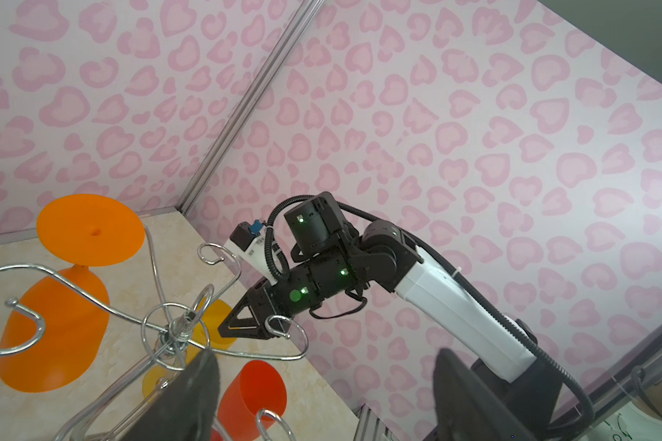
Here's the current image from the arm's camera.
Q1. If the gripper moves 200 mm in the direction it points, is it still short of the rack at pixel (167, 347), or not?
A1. No.

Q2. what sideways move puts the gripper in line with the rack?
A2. Left 118 mm.

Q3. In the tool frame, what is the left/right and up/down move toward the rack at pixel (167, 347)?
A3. Left 118 mm, down 126 mm.

